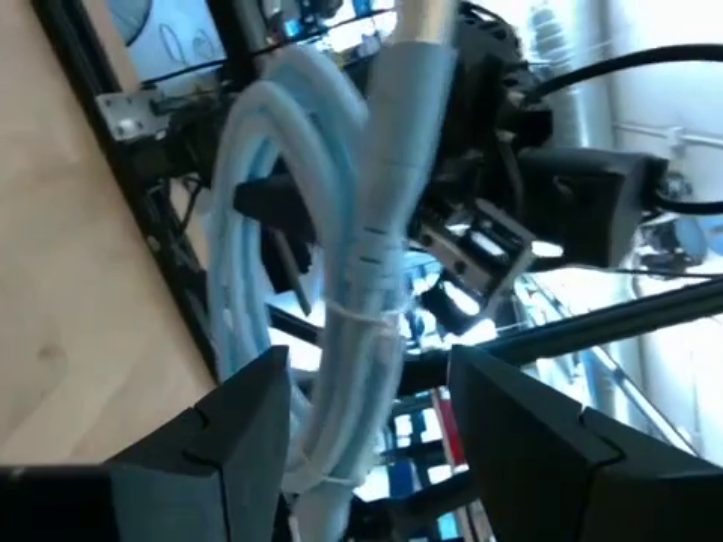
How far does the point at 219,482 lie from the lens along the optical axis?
0.056 metres

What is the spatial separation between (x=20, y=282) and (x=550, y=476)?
412mm

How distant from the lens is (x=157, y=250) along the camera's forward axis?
57.7 cm

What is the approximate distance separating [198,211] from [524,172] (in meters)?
0.522

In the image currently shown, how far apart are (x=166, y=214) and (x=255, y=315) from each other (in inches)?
17.62

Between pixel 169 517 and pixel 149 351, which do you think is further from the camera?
pixel 149 351

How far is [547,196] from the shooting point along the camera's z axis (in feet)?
0.876

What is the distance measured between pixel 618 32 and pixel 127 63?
4608mm

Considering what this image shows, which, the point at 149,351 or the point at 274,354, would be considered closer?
the point at 274,354

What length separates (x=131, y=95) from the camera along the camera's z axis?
1.895 feet

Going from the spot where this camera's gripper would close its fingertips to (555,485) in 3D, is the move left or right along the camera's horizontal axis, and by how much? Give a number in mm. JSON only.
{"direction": "right", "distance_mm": 25}

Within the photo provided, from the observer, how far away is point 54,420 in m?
0.353

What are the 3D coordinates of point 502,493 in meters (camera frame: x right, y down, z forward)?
(0.023, 0.037, 0.083)

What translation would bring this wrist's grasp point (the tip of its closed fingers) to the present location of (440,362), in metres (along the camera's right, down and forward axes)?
(0.098, 0.096, 0.522)

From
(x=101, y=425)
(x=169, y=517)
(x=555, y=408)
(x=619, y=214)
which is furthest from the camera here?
(x=101, y=425)

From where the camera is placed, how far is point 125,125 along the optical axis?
54.8 centimetres

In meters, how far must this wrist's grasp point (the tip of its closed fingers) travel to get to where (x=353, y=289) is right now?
0.020

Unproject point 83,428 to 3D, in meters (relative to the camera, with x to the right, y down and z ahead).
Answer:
(-0.229, 0.130, 0.381)

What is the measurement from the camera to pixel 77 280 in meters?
0.425

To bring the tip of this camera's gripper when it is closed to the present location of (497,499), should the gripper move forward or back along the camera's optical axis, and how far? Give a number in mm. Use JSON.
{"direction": "back", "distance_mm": 25}

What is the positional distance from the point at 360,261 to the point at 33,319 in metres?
0.355

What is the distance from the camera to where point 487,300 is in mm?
205

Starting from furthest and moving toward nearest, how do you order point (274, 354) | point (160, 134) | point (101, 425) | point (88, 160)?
1. point (160, 134)
2. point (88, 160)
3. point (101, 425)
4. point (274, 354)

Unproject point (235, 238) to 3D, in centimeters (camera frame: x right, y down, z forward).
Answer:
(-5.1, -1.3, 19.5)

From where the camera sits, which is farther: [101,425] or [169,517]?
[101,425]

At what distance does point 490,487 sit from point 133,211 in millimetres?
565

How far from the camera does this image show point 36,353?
1.165 ft
